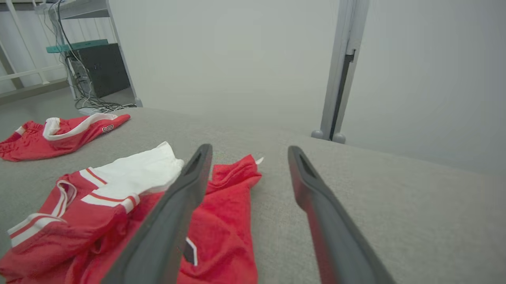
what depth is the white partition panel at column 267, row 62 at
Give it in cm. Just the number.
63
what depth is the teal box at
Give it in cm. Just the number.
148
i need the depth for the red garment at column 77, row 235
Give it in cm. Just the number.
15
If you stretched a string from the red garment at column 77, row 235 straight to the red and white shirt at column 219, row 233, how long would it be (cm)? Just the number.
11
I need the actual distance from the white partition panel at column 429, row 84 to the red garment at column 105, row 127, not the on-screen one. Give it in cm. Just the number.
78
